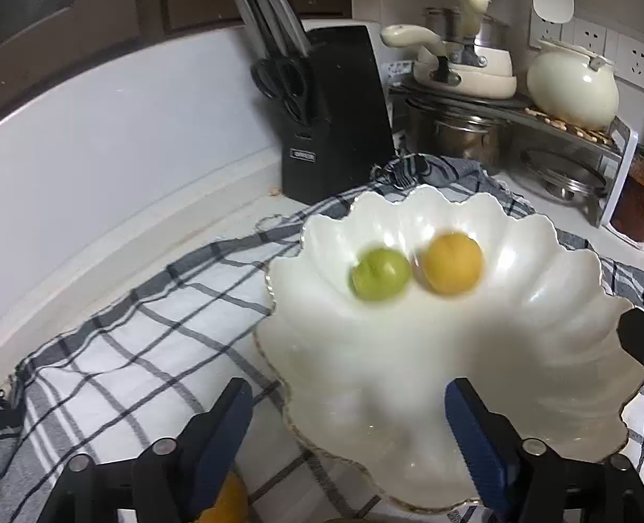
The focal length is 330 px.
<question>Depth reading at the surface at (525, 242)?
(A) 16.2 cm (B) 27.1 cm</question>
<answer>B</answer>
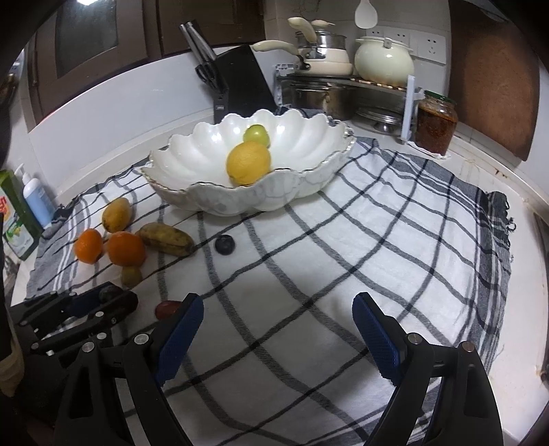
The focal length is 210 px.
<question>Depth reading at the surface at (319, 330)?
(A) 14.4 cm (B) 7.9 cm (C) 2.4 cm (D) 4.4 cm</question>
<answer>A</answer>
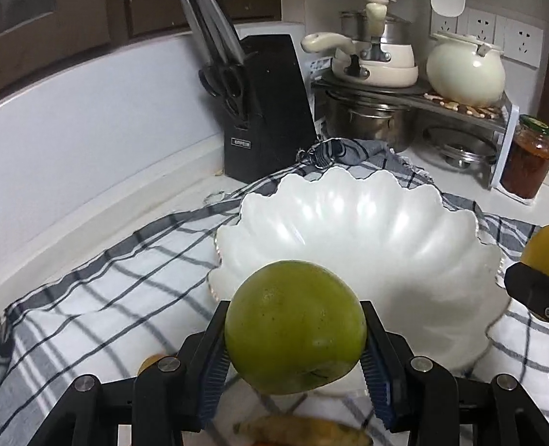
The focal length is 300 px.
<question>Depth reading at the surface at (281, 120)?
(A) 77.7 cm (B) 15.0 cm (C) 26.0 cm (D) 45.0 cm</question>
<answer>D</answer>
